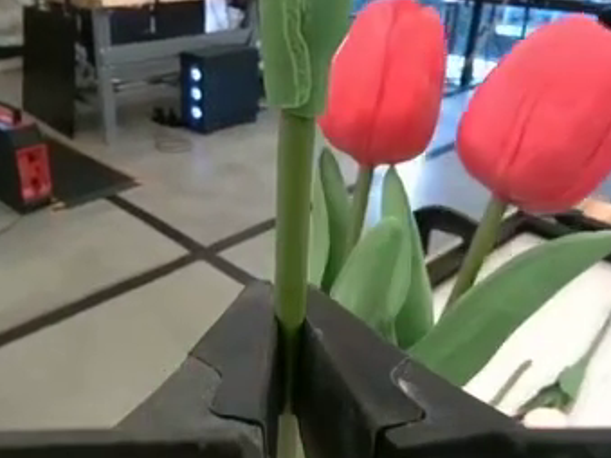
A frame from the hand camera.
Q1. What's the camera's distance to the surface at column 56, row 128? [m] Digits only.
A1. 3.24

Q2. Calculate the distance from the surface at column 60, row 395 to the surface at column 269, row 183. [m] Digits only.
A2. 1.56

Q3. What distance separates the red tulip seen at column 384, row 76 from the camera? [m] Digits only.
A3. 0.17

